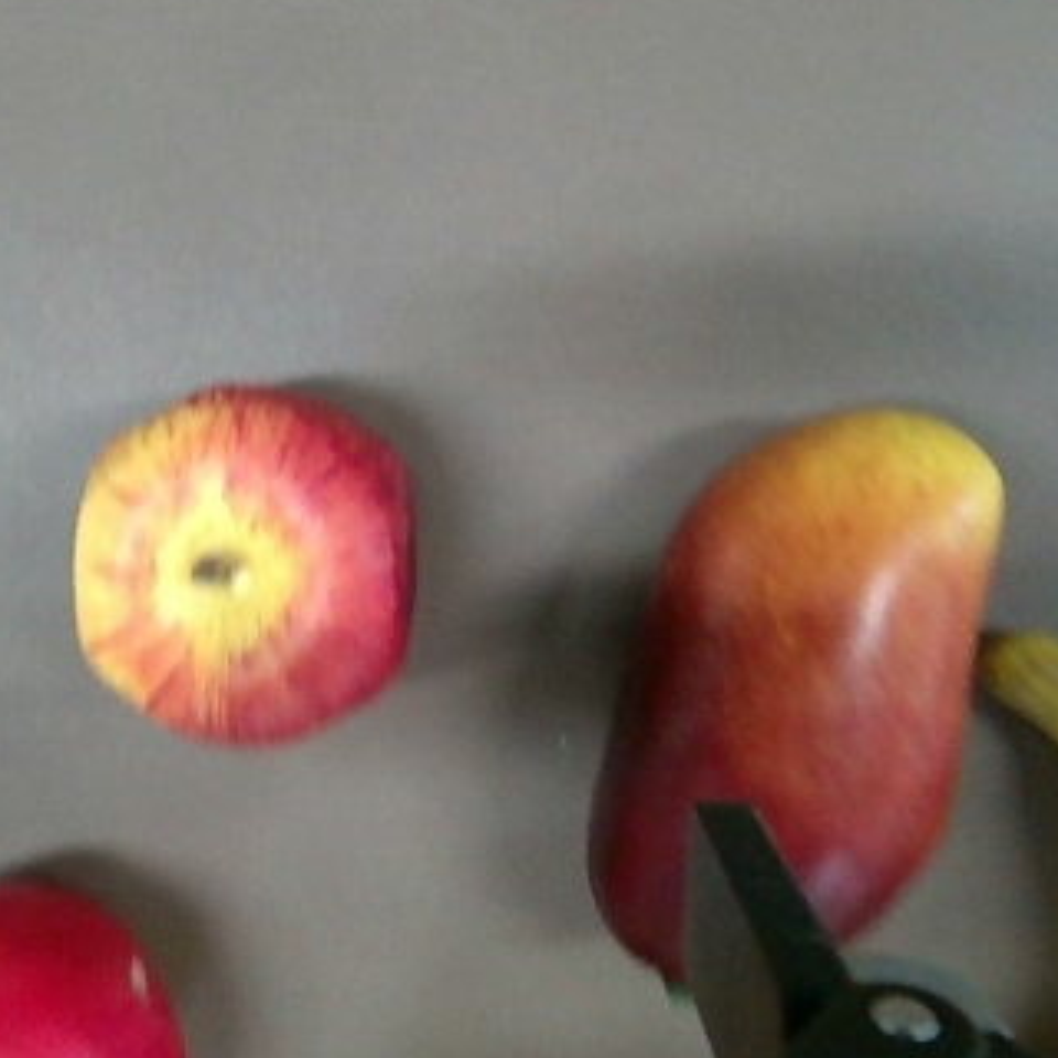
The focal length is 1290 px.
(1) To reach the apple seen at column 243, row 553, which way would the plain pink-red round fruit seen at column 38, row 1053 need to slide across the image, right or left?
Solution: right
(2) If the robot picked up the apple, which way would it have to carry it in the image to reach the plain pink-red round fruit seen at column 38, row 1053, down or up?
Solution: down
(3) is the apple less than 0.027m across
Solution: no
